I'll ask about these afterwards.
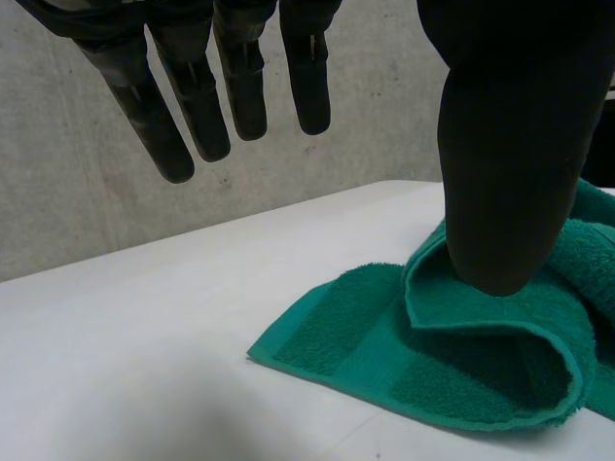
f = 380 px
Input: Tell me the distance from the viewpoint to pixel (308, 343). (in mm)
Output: Approximately 267 millimetres
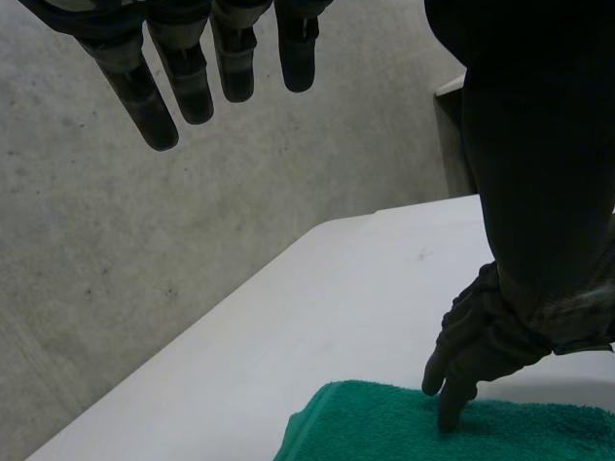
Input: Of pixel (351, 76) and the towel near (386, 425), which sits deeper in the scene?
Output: Pixel (351, 76)
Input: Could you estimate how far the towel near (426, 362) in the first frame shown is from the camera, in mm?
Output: Approximately 234 millimetres
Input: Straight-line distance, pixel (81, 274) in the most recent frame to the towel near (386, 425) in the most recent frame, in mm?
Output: Approximately 514 millimetres
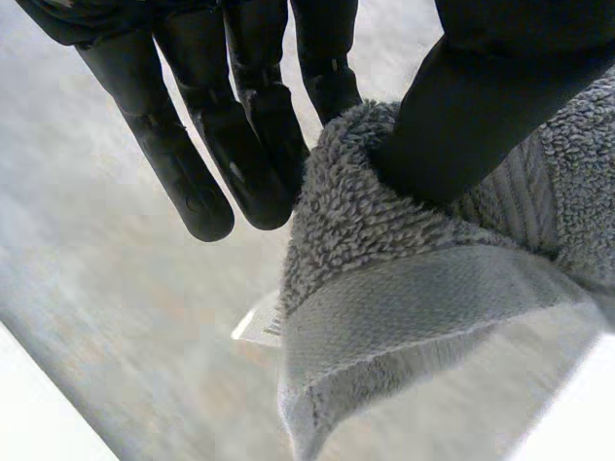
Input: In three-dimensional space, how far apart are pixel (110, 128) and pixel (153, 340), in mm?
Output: Approximately 440 millimetres
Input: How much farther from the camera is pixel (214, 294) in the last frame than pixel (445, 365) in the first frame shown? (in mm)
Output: 482 millimetres
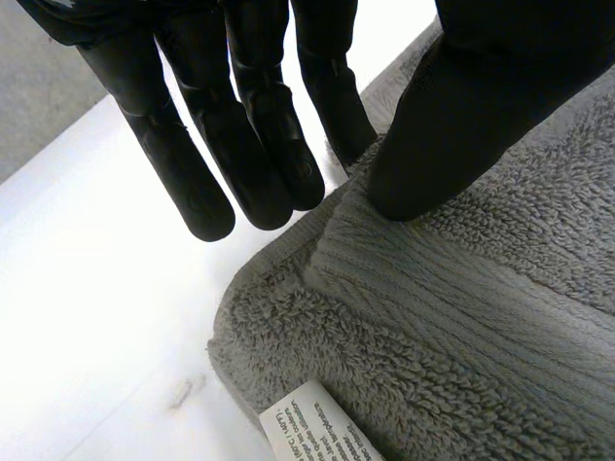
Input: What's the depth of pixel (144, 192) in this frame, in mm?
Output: Approximately 360 millimetres
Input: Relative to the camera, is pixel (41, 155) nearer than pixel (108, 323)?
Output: No
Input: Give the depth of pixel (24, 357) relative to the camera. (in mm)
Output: Approximately 293 millimetres
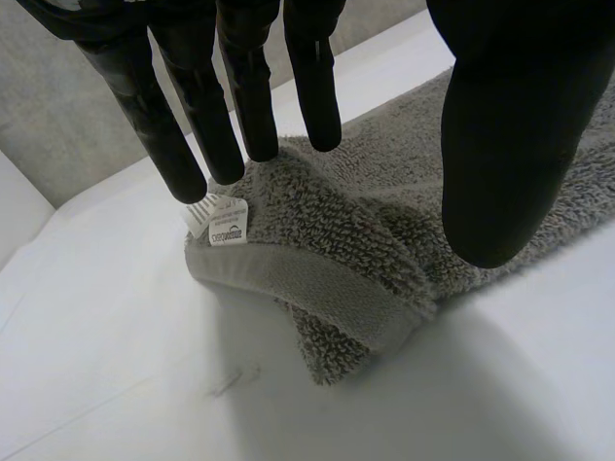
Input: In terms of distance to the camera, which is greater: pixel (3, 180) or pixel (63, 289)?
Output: Pixel (3, 180)
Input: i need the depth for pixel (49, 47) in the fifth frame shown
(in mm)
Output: Approximately 556 millimetres
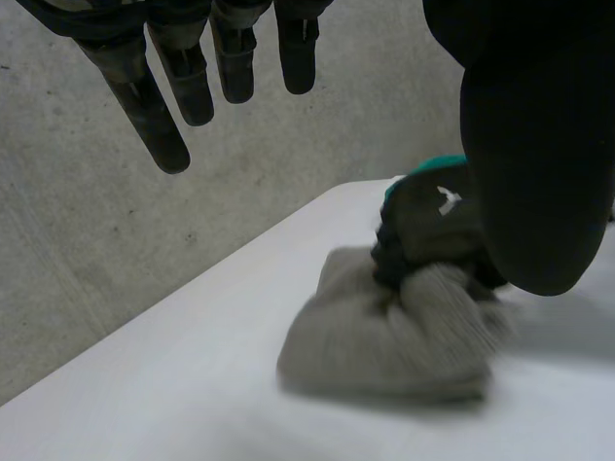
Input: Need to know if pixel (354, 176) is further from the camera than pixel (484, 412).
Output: Yes
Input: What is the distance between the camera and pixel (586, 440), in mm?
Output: Approximately 240 millimetres
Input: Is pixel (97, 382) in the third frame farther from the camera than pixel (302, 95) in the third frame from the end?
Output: Yes
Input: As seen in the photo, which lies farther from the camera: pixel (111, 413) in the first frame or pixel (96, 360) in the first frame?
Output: Pixel (96, 360) in the first frame
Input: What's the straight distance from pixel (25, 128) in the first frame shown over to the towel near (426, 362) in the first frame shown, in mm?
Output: Approximately 594 millimetres
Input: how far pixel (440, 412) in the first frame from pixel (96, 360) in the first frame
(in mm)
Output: Approximately 253 millimetres
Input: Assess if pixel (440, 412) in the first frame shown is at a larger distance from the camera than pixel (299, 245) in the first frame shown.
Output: No
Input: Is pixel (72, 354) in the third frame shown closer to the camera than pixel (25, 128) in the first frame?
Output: No
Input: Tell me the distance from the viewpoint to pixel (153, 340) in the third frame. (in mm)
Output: Approximately 678 millimetres
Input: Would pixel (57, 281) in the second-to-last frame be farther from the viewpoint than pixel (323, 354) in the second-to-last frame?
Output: Yes
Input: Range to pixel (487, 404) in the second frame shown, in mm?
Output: Approximately 297 millimetres
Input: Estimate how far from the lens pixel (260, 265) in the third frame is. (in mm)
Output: Approximately 723 millimetres
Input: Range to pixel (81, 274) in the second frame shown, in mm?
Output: Approximately 593 millimetres
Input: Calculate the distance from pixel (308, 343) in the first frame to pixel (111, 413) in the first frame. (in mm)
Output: Approximately 131 millimetres
